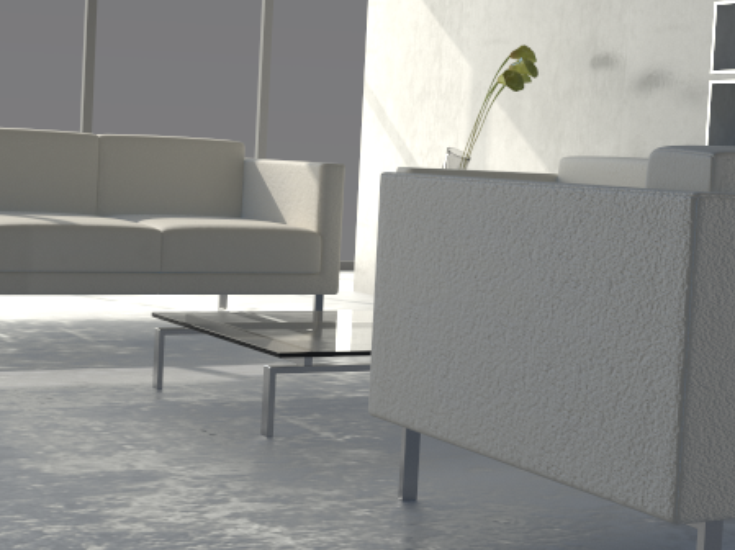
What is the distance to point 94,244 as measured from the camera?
442 centimetres

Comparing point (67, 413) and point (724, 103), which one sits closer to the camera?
point (67, 413)

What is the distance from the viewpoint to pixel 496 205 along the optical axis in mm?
2284

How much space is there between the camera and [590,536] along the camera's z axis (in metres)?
2.49

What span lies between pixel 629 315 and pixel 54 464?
4.14ft

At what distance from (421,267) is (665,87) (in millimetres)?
2672

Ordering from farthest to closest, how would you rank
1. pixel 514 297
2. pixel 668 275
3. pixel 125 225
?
1. pixel 125 225
2. pixel 514 297
3. pixel 668 275

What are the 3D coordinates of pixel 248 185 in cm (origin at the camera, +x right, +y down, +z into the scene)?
(-44, -33, 530)

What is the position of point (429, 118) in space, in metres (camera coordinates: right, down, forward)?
(0.26, -0.66, 6.14)

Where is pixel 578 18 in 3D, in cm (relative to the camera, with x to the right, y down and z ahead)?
(76, -93, 530)

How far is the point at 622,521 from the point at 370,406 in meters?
0.49

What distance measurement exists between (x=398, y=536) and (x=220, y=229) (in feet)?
7.75

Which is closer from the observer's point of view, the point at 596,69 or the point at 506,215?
the point at 506,215

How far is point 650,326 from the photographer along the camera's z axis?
1983mm

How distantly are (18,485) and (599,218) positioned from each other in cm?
118

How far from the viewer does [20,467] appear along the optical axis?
2730 millimetres

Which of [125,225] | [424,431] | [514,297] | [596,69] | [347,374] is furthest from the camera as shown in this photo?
[596,69]

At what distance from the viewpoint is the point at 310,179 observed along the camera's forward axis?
192 inches

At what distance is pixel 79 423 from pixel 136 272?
1375 millimetres

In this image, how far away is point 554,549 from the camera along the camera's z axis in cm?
239

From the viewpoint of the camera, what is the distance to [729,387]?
6.45 ft

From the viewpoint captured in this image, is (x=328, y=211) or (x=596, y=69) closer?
(x=328, y=211)

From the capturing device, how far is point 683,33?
483 centimetres
